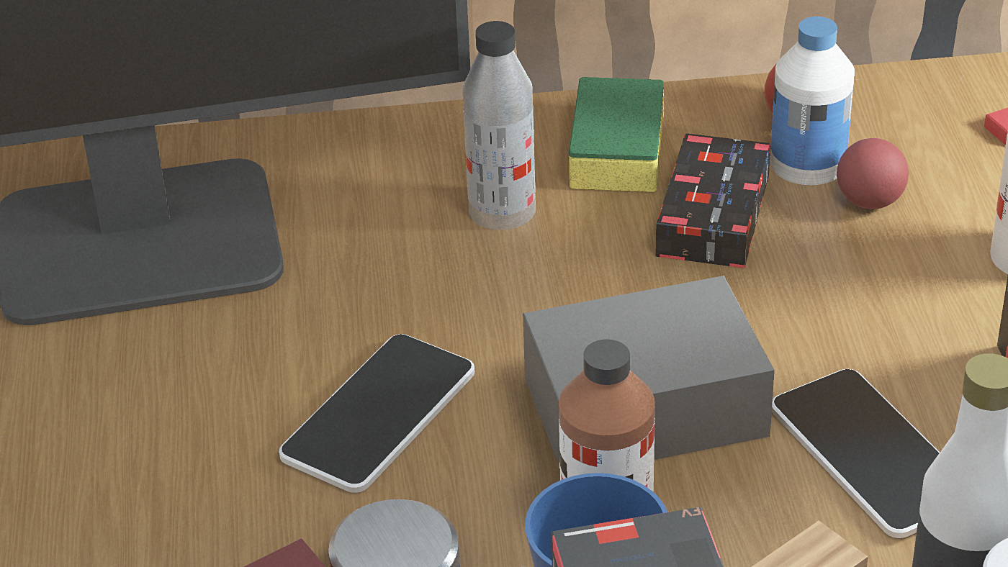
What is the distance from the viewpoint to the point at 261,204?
1717mm

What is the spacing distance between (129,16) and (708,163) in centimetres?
47.1

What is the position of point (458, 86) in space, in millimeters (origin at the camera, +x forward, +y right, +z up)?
(1891, -41, 175)

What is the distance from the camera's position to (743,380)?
1462mm

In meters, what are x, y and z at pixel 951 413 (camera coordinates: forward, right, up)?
(1.516, 0.320, -0.093)

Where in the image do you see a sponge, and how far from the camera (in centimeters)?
[616, 134], 172.8 centimeters

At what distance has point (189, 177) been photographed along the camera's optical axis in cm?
175.0

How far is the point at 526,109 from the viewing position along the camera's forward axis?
1638mm

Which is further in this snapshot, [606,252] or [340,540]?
[606,252]

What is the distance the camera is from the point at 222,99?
1626 millimetres

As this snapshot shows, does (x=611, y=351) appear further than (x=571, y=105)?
No

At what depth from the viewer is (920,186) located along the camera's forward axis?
1.725m

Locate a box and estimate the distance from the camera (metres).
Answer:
(713,201), 1.663 metres

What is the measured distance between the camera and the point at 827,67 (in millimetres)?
1673

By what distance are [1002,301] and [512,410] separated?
0.388m

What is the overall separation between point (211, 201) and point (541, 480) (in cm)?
41.4

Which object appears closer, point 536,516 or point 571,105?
point 536,516

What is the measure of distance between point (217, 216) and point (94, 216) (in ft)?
0.328

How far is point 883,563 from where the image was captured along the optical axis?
1.406 meters
